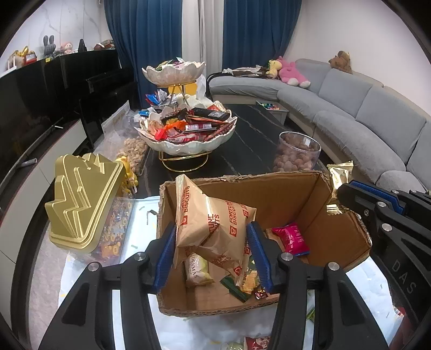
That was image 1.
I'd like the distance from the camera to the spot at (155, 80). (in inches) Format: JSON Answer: {"answer_in": 15.1}
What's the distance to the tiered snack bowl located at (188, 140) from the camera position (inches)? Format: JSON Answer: {"answer_in": 15.2}
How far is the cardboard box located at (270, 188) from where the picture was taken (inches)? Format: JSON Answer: {"answer_in": 8.7}
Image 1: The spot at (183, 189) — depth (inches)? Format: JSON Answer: {"answer_in": 4.4}
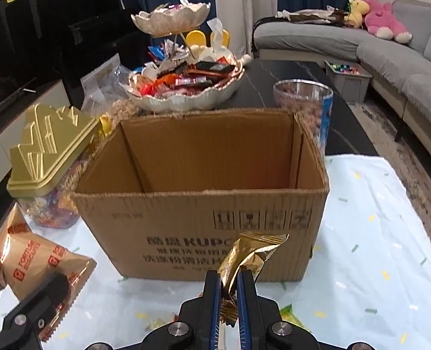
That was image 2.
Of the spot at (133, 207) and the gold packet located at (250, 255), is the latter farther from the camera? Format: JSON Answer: {"answer": false}
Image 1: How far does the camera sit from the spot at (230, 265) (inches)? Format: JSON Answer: {"answer_in": 4.1}
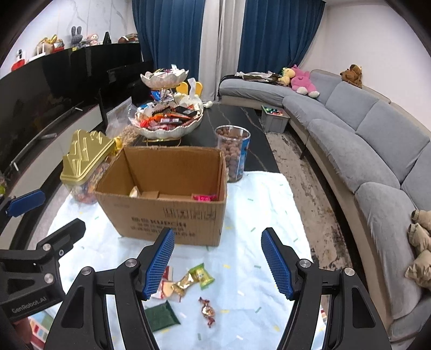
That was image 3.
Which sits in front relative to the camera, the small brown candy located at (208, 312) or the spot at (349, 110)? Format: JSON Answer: {"answer": "small brown candy located at (208, 312)"}
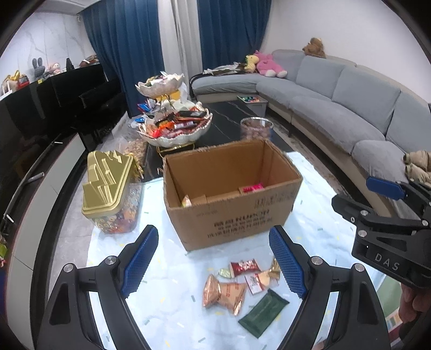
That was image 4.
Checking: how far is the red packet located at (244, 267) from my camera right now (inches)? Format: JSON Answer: {"answer_in": 11.3}
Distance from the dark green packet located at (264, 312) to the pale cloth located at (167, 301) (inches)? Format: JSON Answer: {"answer_in": 7.3}
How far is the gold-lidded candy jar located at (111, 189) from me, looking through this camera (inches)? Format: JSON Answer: {"answer_in": 12.9}
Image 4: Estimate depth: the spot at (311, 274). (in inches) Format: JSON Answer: {"answer_in": 2.6}
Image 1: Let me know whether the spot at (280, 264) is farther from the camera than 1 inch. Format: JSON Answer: {"answer": true}
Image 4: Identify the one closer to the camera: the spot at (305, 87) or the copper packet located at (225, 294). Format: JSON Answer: {"answer": "copper packet located at (225, 294)"}
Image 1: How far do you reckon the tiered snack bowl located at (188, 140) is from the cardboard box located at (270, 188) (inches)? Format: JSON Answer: {"answer_in": 9.5}
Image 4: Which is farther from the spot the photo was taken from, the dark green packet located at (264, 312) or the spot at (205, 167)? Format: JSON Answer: {"answer": "spot at (205, 167)"}
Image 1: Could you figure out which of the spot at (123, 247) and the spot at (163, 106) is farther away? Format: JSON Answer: {"answer": "spot at (163, 106)"}
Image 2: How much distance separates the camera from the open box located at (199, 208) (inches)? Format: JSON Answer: {"answer_in": 8.4}
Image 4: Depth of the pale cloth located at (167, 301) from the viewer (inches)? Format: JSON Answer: {"answer_in": 10.0}
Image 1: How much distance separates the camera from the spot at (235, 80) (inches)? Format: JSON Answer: {"answer_in": 62.1}
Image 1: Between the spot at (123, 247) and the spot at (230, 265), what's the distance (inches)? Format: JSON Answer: {"answer_in": 10.7}
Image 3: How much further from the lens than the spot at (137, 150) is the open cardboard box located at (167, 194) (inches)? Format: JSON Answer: {"answer_in": 3.7}
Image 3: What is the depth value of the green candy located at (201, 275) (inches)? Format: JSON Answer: {"answer_in": 11.2}
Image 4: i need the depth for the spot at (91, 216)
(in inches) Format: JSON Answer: {"answer_in": 12.2}
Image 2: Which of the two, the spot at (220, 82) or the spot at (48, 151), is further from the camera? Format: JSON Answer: {"answer": "spot at (220, 82)"}
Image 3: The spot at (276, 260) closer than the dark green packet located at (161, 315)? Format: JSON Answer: {"answer": true}
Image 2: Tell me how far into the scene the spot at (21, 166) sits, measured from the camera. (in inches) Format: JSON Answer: {"answer_in": 13.3}
